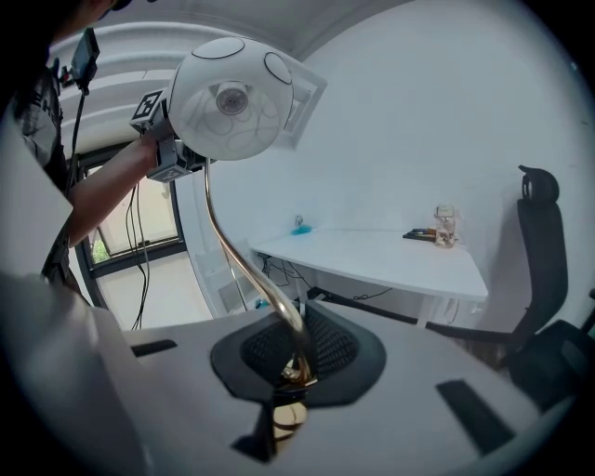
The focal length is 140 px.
When pixel column 297, row 208 and the curved white table at column 372, row 258 are compared by distance to the camera, the closer is the curved white table at column 372, row 258.
Depth comparison of pixel column 362, row 225 and pixel column 355, row 302: the farther is pixel column 355, row 302.
Along the camera's viewing axis, pixel column 316, row 225 is 51.4 inches out.
The photo places pixel column 409, row 230 at a depth of 28.8 inches.
The curved white table at column 372, row 258 and pixel column 316, row 225 are 33.2 inches apart.
Pixel column 288, row 195 is at a depth of 49.0 inches.
The straight-line distance between pixel column 355, row 302 and pixel column 288, row 195 is 45.4 inches.
Measured in 3D, the distance from pixel column 409, row 230 to pixel column 297, row 208 is 36.8 inches.
